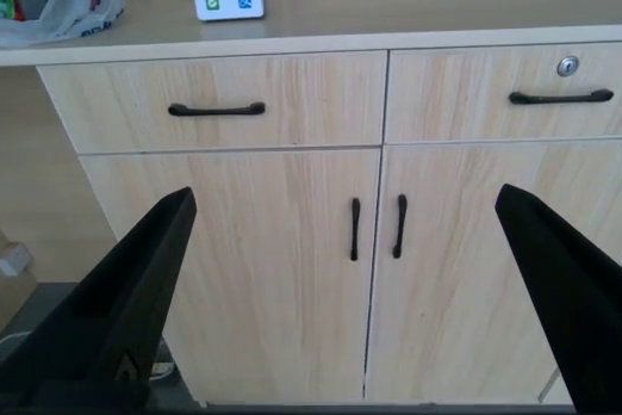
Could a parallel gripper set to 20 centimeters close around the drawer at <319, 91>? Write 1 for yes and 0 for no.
1
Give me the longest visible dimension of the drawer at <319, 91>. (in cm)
42.0 centimeters
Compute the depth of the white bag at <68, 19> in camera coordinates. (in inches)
19.3 inches
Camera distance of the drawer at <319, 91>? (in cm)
48.3 centimeters
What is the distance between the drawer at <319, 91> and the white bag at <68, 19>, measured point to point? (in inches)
13.1 inches
